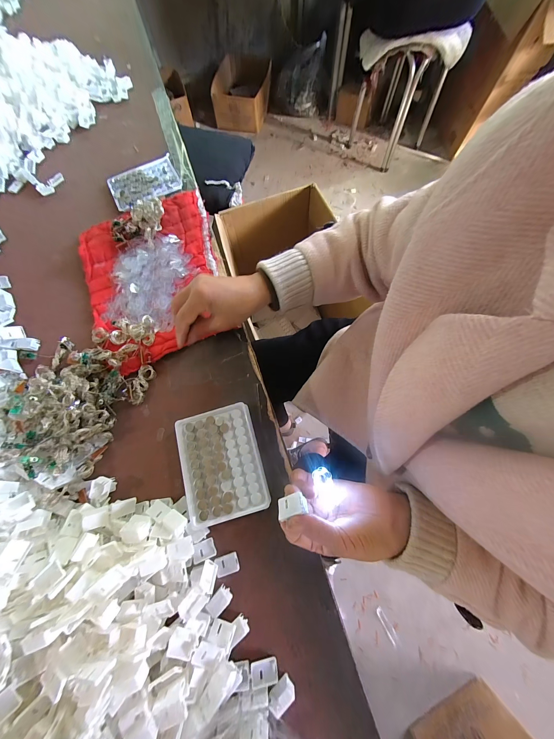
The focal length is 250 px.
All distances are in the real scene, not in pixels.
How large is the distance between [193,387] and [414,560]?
32.5cm

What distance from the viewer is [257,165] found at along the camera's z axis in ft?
4.713

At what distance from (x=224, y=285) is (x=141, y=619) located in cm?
36.6

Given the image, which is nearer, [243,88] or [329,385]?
[329,385]

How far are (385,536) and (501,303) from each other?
0.219 meters

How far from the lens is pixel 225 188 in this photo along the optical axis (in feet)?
2.612

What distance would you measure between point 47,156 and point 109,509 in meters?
0.736

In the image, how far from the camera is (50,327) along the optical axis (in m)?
0.419

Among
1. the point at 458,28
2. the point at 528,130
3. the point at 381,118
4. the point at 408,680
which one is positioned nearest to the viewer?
the point at 528,130

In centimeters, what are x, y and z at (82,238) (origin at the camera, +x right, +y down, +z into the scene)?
(-34.7, -23.3, 45.3)

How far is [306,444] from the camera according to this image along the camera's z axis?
82.8 centimetres

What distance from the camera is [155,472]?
1.117 feet

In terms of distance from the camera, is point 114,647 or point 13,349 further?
point 13,349

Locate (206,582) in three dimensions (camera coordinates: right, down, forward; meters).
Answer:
(-0.079, 0.239, 0.285)

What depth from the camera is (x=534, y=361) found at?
145mm

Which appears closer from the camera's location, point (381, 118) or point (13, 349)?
point (13, 349)

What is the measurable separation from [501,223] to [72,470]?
1.627 feet

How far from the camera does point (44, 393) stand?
1.088ft

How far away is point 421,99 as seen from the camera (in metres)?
1.293

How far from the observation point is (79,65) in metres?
0.611

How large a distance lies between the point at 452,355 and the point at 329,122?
209.3cm

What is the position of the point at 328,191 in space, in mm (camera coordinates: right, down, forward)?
(284, -982, 1403)

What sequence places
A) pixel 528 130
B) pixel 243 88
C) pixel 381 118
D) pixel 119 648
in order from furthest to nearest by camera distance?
pixel 243 88
pixel 381 118
pixel 119 648
pixel 528 130
